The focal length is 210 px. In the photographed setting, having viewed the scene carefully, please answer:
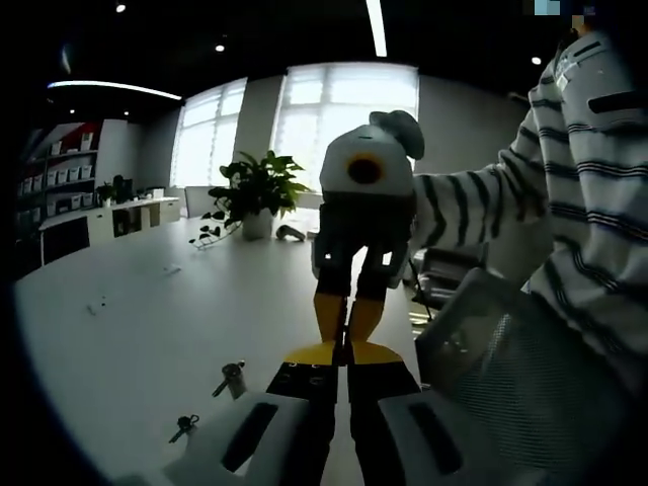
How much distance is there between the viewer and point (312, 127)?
2.343 m

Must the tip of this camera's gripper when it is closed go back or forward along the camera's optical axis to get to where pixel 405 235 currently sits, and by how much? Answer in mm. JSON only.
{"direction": "forward", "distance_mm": 55}

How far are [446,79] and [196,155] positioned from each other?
12.856 ft

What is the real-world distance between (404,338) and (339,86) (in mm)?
2834

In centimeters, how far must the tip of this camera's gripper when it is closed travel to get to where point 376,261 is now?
6.9

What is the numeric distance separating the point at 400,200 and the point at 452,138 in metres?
2.481

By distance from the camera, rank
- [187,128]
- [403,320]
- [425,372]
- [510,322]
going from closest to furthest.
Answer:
[510,322] → [425,372] → [403,320] → [187,128]

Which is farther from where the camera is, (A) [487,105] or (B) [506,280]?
(A) [487,105]

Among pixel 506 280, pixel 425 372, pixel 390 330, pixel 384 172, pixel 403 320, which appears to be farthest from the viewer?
pixel 403 320

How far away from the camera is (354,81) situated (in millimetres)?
2080

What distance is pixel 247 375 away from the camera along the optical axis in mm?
219

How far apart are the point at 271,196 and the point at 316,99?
7.344 ft

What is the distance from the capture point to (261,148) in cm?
245.1

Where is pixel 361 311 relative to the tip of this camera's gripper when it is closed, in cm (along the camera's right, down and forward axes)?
(1.2, -1.6, 2.4)

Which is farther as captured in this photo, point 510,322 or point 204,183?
point 204,183

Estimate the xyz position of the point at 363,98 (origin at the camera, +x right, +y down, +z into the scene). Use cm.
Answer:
(30.2, -180.4, 212.5)

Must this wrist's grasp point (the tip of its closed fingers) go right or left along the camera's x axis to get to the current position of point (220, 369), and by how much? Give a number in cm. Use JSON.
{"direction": "left", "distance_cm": 15.8}

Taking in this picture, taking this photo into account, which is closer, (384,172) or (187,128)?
(384,172)

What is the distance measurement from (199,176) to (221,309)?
356.1 centimetres

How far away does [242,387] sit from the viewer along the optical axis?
0.522ft

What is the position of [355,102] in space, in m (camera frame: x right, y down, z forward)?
(0.204, -1.755, 2.158)

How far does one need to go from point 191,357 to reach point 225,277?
0.270 meters

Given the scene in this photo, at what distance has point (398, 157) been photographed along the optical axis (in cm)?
14.3

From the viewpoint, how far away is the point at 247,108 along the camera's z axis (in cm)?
235.8

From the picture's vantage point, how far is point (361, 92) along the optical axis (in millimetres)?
2107

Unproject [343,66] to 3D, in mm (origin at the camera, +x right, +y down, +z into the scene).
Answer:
(62, -2356, 2040)

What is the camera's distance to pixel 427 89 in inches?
73.44
